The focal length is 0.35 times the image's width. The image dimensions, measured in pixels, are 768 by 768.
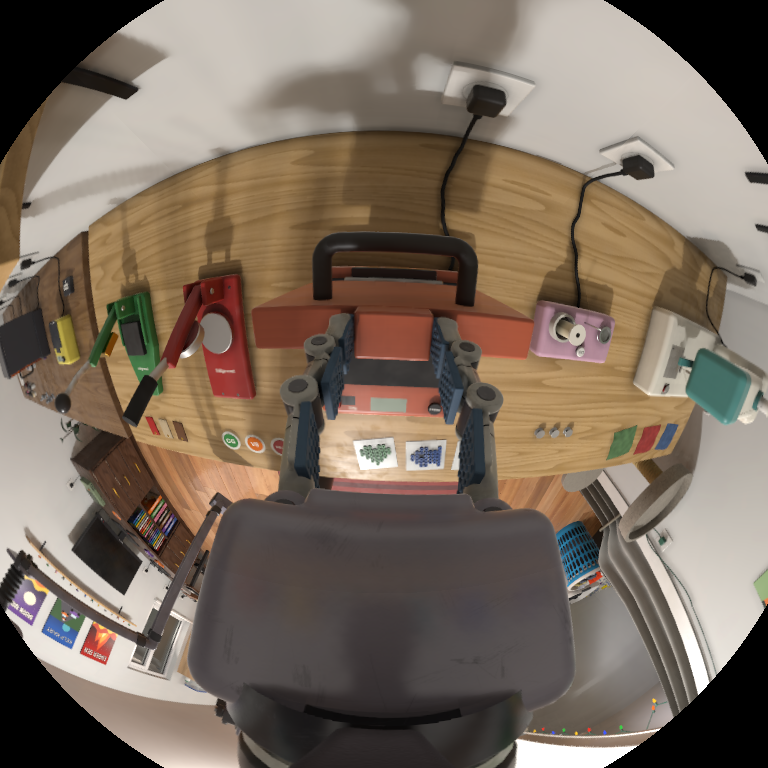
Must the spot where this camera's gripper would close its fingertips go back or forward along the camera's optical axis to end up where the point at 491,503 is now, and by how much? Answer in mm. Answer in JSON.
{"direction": "back", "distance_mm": 76}

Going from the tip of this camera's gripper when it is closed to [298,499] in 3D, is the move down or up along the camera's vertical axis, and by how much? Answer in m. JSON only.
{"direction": "down", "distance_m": 0.049}

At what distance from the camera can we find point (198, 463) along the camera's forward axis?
5.530 ft

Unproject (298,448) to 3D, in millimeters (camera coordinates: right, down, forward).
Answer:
(-26, 20, 77)

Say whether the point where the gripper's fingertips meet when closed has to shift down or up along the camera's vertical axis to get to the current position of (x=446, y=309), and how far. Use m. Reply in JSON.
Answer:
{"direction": "up", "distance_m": 0.027}

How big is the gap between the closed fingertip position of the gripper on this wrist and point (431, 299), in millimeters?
71

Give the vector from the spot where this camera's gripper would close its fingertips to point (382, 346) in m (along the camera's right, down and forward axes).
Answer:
(-0.005, -0.003, 0.011)

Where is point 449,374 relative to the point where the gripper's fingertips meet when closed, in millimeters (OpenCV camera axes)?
(23, 15, -31)

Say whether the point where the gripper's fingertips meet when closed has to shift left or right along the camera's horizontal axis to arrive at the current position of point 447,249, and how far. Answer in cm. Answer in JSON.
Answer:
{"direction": "right", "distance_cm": 3.6}

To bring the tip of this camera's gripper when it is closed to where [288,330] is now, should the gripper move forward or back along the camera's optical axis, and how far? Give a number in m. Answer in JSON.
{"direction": "forward", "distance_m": 0.024}

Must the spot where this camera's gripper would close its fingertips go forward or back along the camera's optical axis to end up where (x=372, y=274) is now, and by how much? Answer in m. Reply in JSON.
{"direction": "forward", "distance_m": 0.152}

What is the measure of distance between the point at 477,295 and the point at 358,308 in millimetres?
135

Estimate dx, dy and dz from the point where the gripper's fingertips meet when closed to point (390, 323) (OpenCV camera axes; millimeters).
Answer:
(-1, -15, 4)

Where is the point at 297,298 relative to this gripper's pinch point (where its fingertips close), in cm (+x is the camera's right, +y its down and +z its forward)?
(-6.8, -4.4, 4.4)

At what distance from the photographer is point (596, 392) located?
0.446 meters

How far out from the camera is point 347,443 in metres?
0.515

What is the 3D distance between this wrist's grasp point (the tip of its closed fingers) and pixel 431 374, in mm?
252

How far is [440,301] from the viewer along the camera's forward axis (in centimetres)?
18.1

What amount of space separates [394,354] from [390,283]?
0.149m

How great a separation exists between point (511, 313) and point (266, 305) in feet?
0.546
